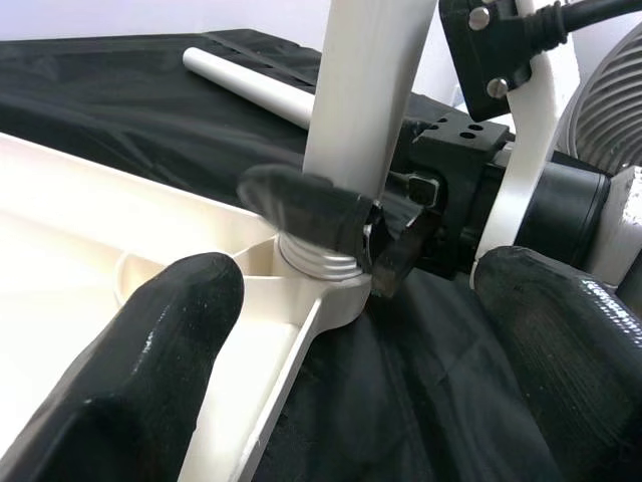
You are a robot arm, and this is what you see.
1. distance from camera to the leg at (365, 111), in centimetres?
Roughly 16.3 cm.
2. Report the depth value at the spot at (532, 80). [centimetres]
Roughly 11.9 cm.
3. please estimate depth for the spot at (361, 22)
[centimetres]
Roughly 15.1 cm.
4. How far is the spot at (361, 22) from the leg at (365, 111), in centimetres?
Roughly 3.2 cm.
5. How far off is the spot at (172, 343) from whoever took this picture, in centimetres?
Roughly 6.4 cm.
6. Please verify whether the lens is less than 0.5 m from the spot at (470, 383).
Yes.
